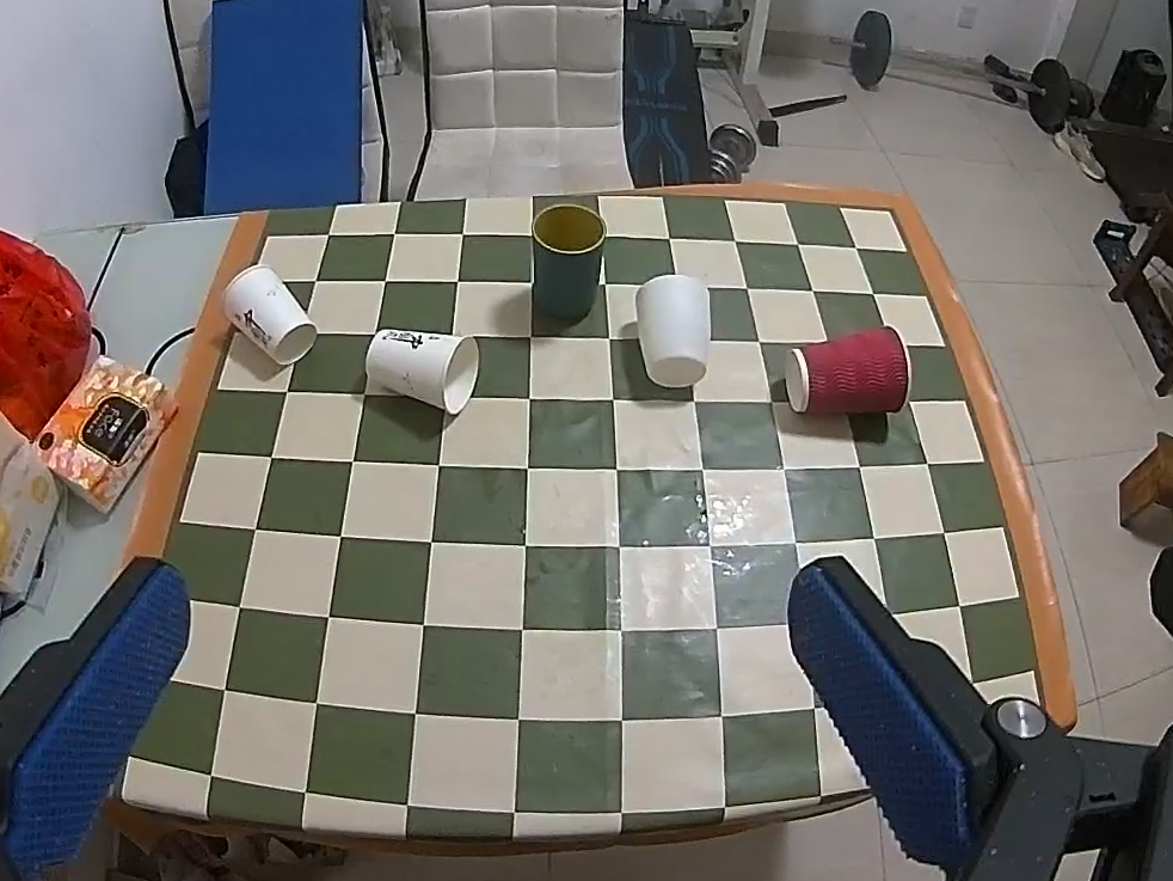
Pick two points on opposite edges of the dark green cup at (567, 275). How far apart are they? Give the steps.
Physical size ≈ 12.0 cm
Endpoints: (567, 323), (569, 203)
Apparent size = sqrt((569 - 567)^2 + (323 - 203)^2) = 120 px
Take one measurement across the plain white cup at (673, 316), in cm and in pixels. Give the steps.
Physical size ≈ 10.7 cm
Endpoints: (673, 274), (673, 387)
Apparent size = 387 - 274 = 113 px
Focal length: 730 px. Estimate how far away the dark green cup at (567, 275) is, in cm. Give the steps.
Distance = focal length * physical size / apparent size = 730 * 12.0 / 120 = 73.0 cm
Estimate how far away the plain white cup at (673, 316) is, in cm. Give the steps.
Distance = focal length * physical size / apparent size = 730 * 10.7 / 113 = 69.1 cm
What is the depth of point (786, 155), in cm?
208.5
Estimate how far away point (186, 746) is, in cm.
48.9
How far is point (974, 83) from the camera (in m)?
2.425
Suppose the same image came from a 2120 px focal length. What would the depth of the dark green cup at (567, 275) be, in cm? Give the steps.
Distance = focal length * physical size / apparent size = 2120 * 12.0 / 120 = 212.0 cm
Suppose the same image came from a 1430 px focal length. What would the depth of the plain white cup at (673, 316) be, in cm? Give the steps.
Distance = focal length * physical size / apparent size = 1430 * 10.7 / 113 = 135.4 cm
